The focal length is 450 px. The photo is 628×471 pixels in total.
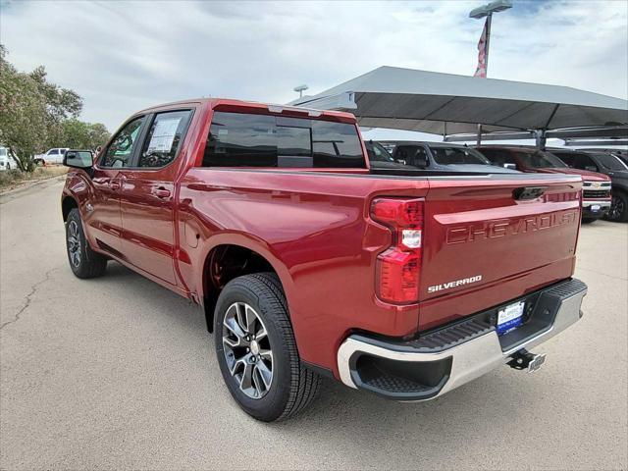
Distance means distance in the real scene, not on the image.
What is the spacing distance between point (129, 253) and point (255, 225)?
2.14 meters

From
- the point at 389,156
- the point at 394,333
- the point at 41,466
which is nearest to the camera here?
the point at 394,333

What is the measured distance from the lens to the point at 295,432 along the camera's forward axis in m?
2.63

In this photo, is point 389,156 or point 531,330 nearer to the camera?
point 531,330

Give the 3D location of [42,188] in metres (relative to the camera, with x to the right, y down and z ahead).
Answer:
(-11.02, -1.89, 18.39)

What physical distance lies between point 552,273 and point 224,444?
2.17m

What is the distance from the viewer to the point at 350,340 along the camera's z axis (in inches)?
81.0

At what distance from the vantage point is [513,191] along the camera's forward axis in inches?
90.7

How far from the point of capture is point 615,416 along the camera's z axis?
284 centimetres

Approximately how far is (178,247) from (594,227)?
1086 centimetres

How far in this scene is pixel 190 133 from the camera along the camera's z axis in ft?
10.8

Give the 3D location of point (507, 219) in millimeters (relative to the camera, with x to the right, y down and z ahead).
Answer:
(968, -81, 2262)

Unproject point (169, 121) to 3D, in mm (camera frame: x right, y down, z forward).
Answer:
(-1168, -923, 3654)

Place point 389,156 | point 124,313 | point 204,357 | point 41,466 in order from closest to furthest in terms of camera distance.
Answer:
point 41,466 < point 204,357 < point 124,313 < point 389,156

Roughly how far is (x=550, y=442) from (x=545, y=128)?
18988 millimetres

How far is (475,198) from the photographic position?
2115 mm

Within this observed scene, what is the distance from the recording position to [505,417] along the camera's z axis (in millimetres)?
2803

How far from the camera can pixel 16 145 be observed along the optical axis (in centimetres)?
2116

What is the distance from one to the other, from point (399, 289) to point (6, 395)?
2.67 metres

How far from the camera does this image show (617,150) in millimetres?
17562

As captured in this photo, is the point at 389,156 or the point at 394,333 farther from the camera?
the point at 389,156

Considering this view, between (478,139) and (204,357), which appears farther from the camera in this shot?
(478,139)

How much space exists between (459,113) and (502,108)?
56.2 inches
